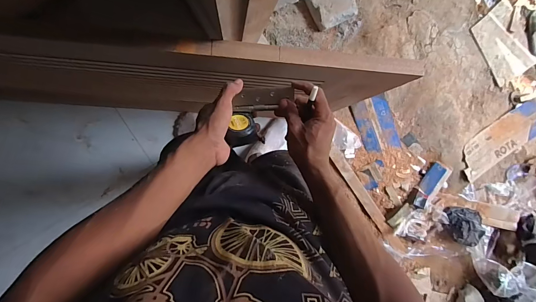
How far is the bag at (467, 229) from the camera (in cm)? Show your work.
Edge pixels: (445, 227), (484, 227)
Actual size: about 19.1 cm
Size in the image = 484 - 445 = 39 px
Focal length: about 300 px
Depth = focal length * actual size / size in the image = 300 * 19.1 / 39 = 146.9 cm
